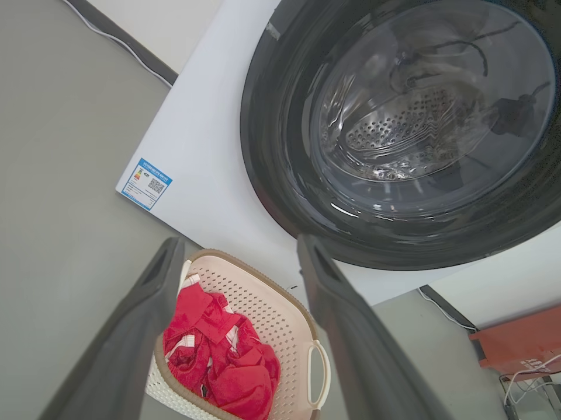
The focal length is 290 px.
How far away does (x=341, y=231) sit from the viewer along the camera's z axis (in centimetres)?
50.6

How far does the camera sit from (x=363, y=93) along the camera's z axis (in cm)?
40.3

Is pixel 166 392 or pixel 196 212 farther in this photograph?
pixel 196 212

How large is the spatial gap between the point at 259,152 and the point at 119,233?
0.29 meters

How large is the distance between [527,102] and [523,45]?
7.3cm

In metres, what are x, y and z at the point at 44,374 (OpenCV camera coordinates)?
(-0.289, 0.203, 0.307)

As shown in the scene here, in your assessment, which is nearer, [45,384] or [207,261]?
[45,384]

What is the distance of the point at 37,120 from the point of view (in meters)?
0.47

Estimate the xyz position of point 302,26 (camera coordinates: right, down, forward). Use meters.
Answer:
(0.023, -0.200, 0.325)

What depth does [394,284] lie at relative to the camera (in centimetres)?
60.6

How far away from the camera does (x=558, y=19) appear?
30.2 centimetres

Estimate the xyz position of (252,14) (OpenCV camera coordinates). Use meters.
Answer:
(-0.033, -0.226, 0.338)

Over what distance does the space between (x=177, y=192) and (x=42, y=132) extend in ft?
0.88

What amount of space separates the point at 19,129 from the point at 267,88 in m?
0.43

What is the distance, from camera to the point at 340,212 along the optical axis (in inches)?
19.50

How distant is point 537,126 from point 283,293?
0.42 m

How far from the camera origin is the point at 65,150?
1.589ft

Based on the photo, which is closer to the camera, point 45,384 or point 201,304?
point 45,384

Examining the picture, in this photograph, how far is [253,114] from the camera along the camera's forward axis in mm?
388

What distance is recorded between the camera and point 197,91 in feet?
1.28

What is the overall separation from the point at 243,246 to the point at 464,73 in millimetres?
422
